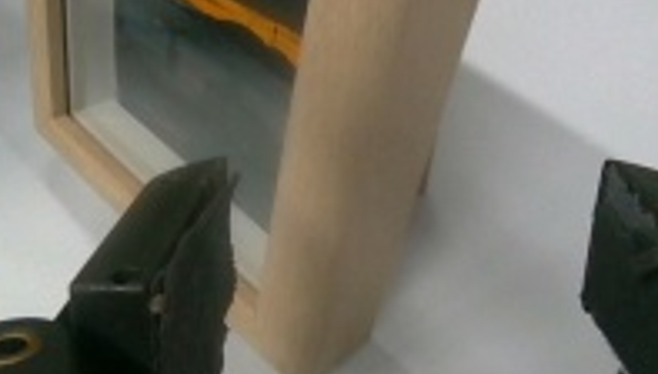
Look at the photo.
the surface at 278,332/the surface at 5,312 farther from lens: the surface at 5,312
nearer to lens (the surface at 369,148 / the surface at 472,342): the surface at 369,148
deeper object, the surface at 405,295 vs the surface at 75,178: the surface at 75,178
